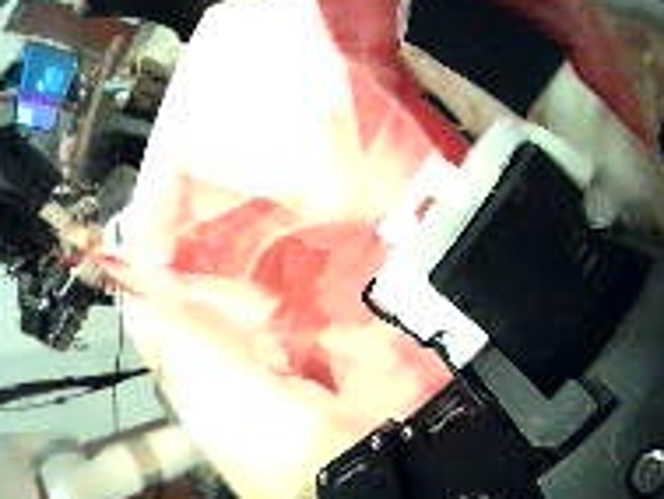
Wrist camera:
Depth-wise, the point at column 156, row 465 or the point at column 152, row 356: which comes first?
The point at column 156, row 465, by the look of it.
Check if the point at column 230, row 455 is closer to camera than the point at column 310, row 423.
No.
Please determine whether the point at column 166, row 430 is closer to the camera than the point at column 328, row 47.
No.
I'd like the distance from the camera to the point at column 314, row 124. Round it.
Roughly 27 cm from the viewpoint.
dist the point at column 230, row 455 to the point at column 152, row 356? Round it.
Around 27 cm.
